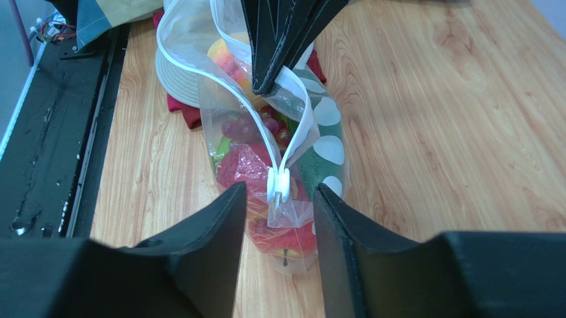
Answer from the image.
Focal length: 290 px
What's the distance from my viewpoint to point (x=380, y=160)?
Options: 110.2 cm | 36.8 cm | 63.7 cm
36.8 cm
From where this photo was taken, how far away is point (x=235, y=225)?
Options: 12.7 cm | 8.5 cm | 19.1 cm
12.7 cm
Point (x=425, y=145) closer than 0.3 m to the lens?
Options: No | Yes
No
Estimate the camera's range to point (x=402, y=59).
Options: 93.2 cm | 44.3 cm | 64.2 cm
44.3 cm
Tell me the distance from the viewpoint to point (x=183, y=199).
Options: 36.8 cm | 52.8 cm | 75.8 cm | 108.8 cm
36.8 cm
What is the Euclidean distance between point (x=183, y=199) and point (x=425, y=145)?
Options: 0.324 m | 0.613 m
0.324 m
